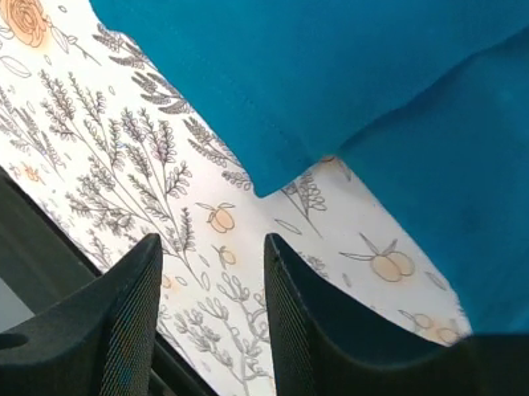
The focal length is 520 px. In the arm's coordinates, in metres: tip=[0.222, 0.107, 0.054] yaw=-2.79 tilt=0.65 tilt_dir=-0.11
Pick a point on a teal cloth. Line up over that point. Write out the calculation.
Teal cloth: at (420, 19)
Where the gripper would land: (277, 181)
Offset right in the picture ≈ 0.036 m
Offset up in the picture ≈ 0.063 m
Picture right, in the arm's axes = (cos(yaw), sin(yaw)) = (cos(-2.79), sin(-2.79)) = (-0.939, -0.344)
Picture up, in the arm's axes = (-sin(yaw), cos(yaw)) = (0.344, -0.939)
Move = offset right × picture right + offset up × picture up = 0.036 × (-0.939, -0.344) + 0.063 × (0.344, -0.939) = (-0.012, -0.072) m
New position = tip + move = (0.222, 0.107) + (-0.012, -0.072) = (0.210, 0.035) m
Length of the move = √((-0.012)² + (-0.072)²) = 0.073 m
Lined up before the move (within 0.02 m)? 0.073 ≥ 0.02, so no
